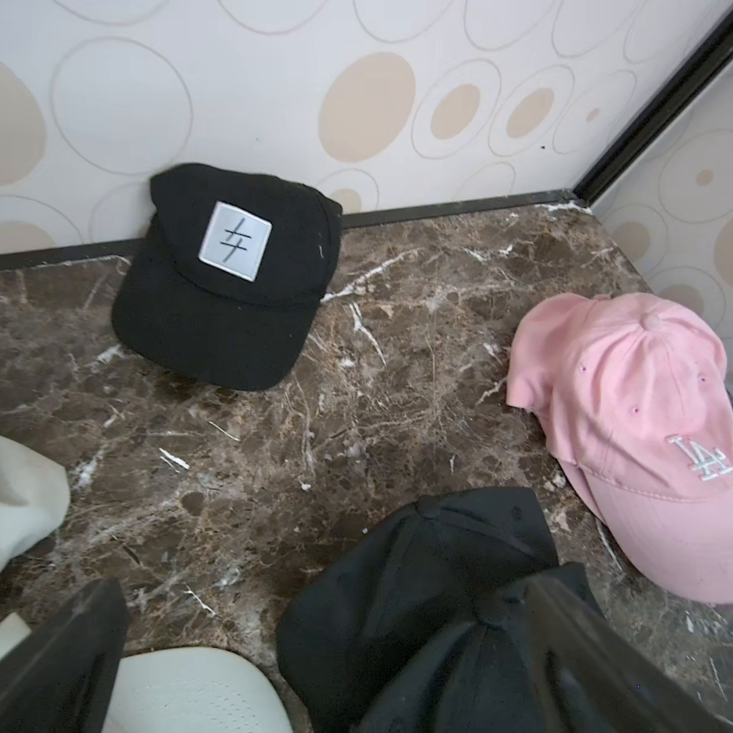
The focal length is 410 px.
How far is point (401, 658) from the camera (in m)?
0.215
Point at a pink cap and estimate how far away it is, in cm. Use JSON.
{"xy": [616, 368], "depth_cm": 35.8}
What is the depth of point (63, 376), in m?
0.323
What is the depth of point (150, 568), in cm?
28.0
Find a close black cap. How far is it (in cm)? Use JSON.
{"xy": [234, 263], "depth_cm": 35.0}
